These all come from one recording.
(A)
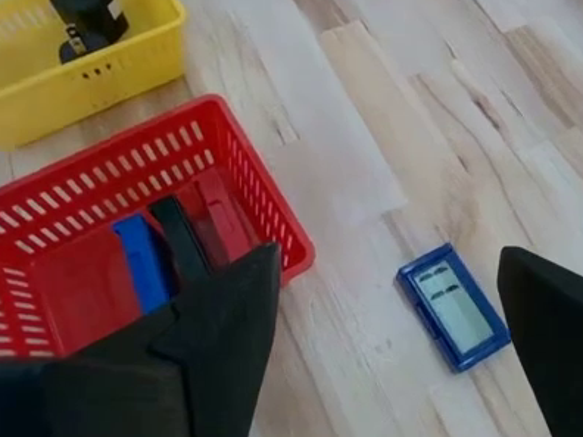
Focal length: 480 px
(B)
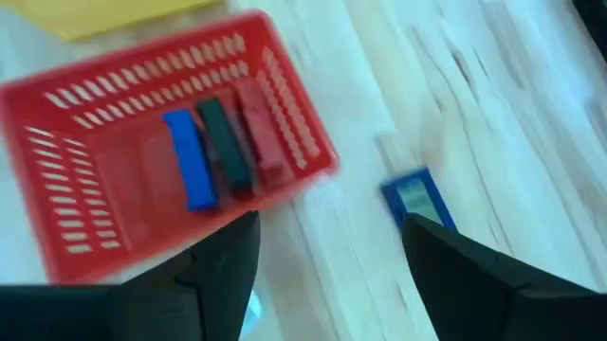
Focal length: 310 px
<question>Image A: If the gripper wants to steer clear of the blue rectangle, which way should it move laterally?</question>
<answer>left</answer>
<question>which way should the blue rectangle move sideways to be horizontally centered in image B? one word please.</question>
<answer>right</answer>
